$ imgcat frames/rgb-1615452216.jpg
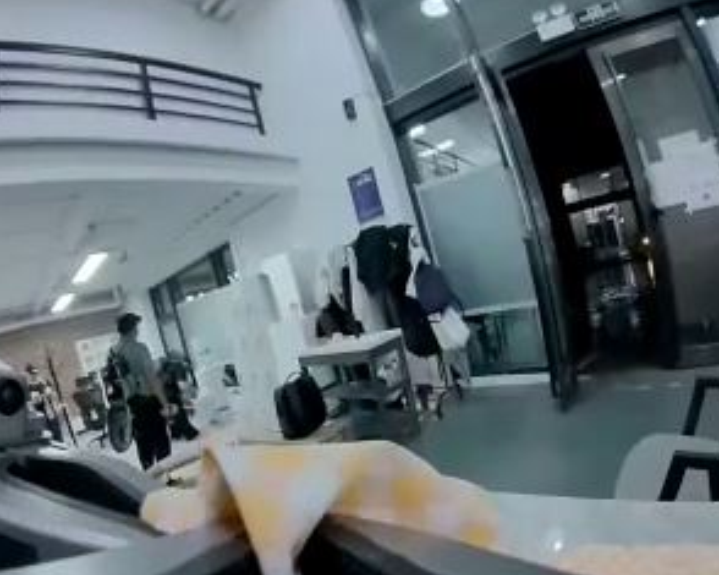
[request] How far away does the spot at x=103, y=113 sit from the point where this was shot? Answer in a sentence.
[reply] That's 232 centimeters.
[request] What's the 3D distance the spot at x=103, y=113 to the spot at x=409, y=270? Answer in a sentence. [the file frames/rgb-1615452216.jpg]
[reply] That's roughly 263 centimeters.
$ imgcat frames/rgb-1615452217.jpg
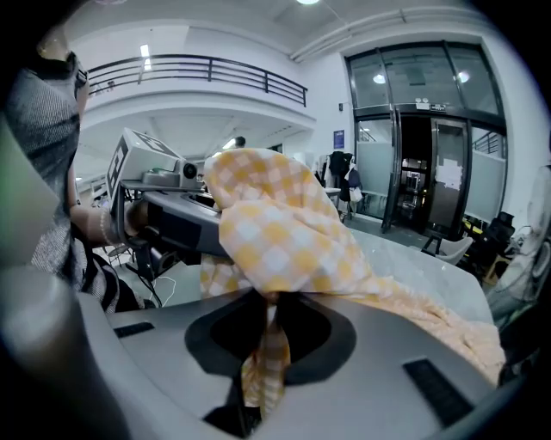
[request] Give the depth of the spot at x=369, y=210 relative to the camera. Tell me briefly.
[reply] About 282 centimeters from the camera.
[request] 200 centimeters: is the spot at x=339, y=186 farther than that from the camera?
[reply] yes
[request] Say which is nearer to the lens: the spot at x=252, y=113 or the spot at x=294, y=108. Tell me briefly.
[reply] The spot at x=252, y=113, by the look of it.
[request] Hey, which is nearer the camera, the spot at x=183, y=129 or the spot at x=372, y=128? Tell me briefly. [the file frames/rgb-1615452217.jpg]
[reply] The spot at x=372, y=128, it seems.
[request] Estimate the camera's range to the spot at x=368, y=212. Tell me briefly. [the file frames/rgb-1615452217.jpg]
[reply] 287 centimeters or so.
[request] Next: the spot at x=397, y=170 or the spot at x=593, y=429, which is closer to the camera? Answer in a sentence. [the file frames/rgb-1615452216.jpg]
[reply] The nearer one is the spot at x=593, y=429.
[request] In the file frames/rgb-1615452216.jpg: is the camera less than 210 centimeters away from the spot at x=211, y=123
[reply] no
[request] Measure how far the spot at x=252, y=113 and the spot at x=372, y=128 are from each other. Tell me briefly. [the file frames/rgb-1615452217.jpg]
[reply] approx 264 centimeters
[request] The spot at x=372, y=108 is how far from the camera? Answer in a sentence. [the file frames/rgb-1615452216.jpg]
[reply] I'd estimate 315 centimeters.
